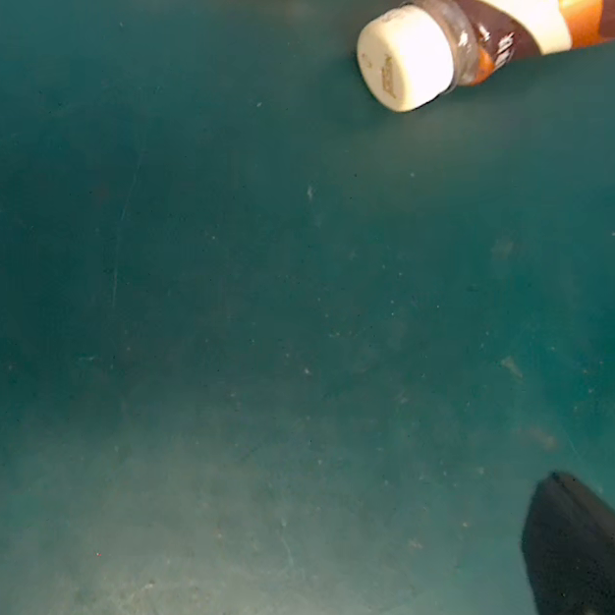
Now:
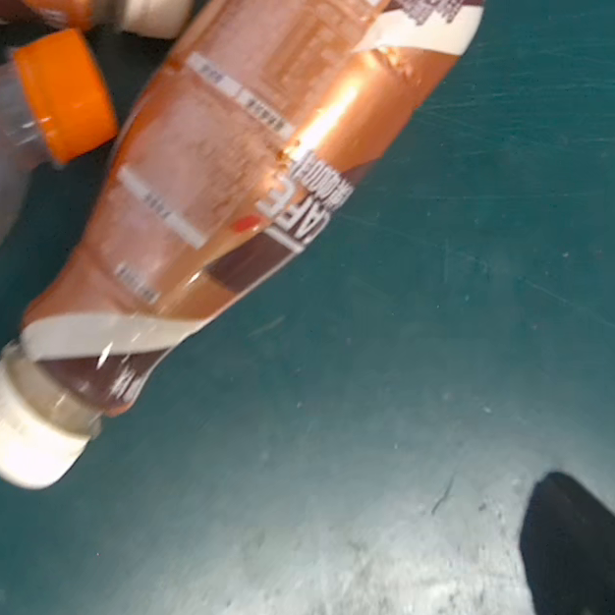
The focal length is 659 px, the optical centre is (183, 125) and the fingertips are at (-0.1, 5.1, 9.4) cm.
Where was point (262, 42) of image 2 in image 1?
out of view
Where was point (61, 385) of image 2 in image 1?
[468, 25]
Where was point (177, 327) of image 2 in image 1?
[557, 27]
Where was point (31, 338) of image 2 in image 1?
out of view
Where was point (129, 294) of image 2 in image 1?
out of view
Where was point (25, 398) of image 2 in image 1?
[437, 24]
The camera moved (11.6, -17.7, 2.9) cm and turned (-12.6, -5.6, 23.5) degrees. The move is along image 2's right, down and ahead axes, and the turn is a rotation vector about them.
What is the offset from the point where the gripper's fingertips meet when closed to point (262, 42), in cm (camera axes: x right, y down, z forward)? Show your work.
Match in image 1: out of view, so can't triangulate
Estimated depth ≈ 15.2 cm
Right of the camera = (x - centre x) · depth / focal length = (262 - 183) · 15.2 / 659 = 1.8 cm
Down from the camera = (y - centre y) · depth / focal length = (42 - 125) · 15.2 / 659 = -1.9 cm
From the fingertips = (right, down, depth) - fingertips = (1.8, -1.9, 15.2) - (-0.1, 5.1, 9.4) = (1.9, -7.0, 5.8) cm
Between the fingers? no
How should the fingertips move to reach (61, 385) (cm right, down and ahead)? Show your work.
Match in image 1: (468, 25)
Lens distortion: small
With the camera's turn undone = (468, 25) rotated by (12.6, 5.6, -23.5) degrees = (469, -273)
Parallax in y = -273 - 385 = -658 px
Pixels from centre = -273 - 125 = -398 px
Depth = (focal length · move down - pixels from centre · move ahead) / parallax = (659 · (-17.7) - (-398) · 2.9) / (-658) = (-11664.3 - (-1154.2)) / (-658) = -10510.1 / (-658) = 16.0 cm
Right of the camera ≈ -3.0 cm
Down from the camera ≈ 5.9 cm
From the fingertips = (right, down, depth) - fingertips = (-3.0, 5.9, 16.0) - (-0.1, 5.1, 9.4) = (-2.9, 0.8, 6.6) cm
Between the fingers? no
